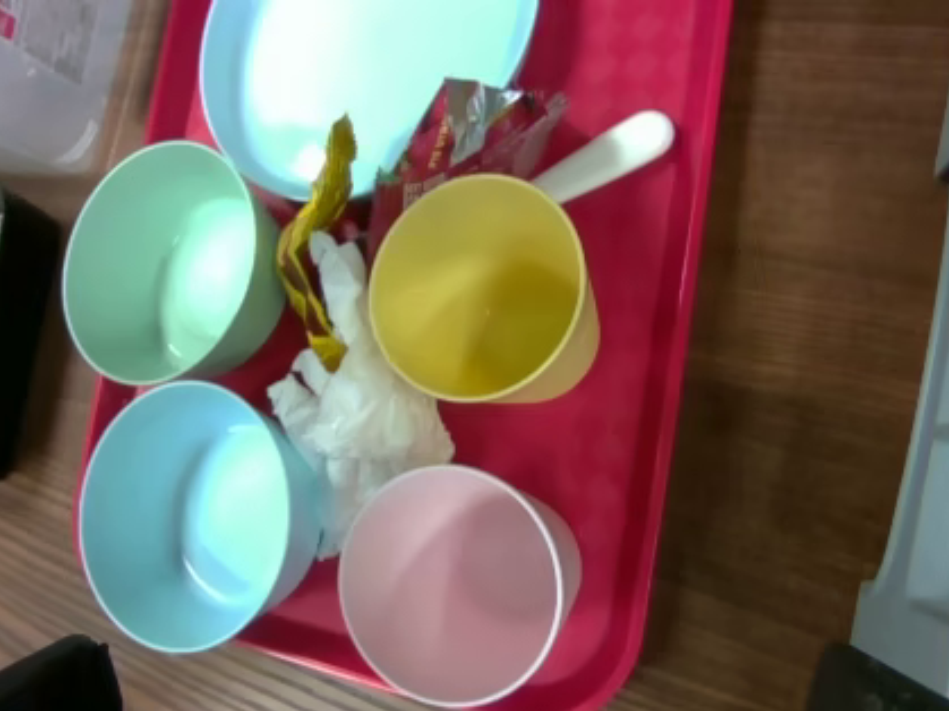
Query: A person stands in front of the camera, facing it. Which of their hands, right or left, is nearer to the light blue bowl at 202,497?
Result: right
Query: Suppose a robot must pull the red tray at 630,53, not push it, so it lines up with the image centre. Which side of the red tray at 630,53 should the gripper hold, right or left?
Result: left
